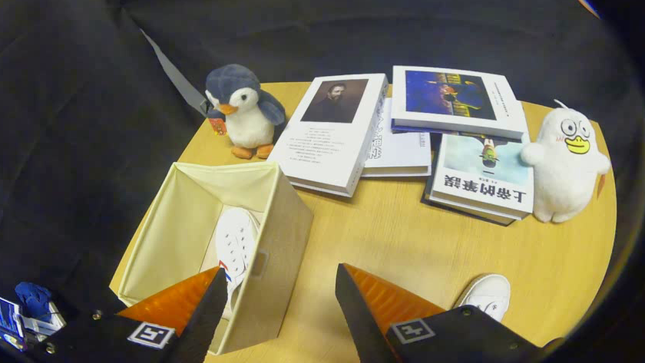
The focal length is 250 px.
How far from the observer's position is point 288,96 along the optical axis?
2.137 ft

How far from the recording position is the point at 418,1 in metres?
0.38

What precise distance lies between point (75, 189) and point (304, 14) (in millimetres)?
1006

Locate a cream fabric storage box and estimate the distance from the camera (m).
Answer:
[274, 245], 0.289 m

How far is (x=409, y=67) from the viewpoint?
438 millimetres

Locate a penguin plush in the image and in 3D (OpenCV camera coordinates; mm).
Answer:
(243, 112), at (-147, -150, 440)

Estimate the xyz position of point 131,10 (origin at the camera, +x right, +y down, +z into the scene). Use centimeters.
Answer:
(-66.8, -73.5, 50.5)

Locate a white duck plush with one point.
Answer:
(566, 166)

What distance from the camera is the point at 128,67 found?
65.1 centimetres

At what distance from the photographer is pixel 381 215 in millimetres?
407

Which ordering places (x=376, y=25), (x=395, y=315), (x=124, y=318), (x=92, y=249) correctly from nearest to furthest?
1. (x=124, y=318)
2. (x=395, y=315)
3. (x=376, y=25)
4. (x=92, y=249)

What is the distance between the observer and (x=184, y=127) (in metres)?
1.02

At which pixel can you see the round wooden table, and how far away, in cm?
(419, 245), 36.5 cm

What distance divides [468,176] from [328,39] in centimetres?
51.2

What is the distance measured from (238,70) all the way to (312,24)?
305 mm

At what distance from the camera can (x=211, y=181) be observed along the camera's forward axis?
0.37m

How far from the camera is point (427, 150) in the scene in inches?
14.51

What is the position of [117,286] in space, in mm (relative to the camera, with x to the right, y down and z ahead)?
(-518, 334, 443)

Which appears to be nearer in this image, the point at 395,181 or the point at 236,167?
the point at 236,167

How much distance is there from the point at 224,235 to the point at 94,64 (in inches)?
33.59

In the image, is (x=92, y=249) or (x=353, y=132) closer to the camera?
(x=353, y=132)
